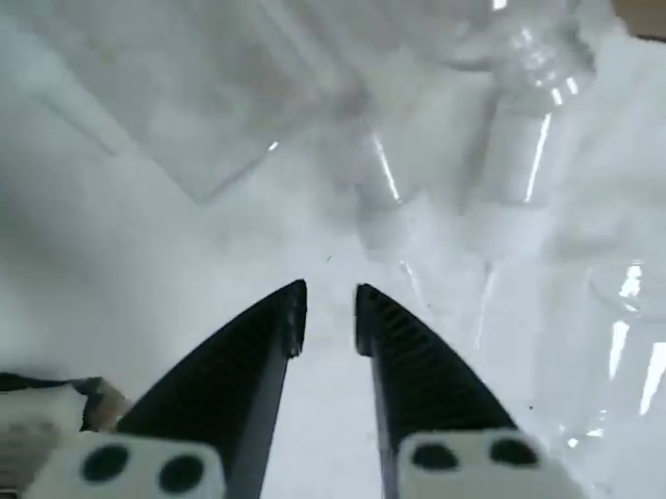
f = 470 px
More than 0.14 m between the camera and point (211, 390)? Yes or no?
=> No.
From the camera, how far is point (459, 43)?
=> 0.134 m.
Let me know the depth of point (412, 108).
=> 0.144 m.
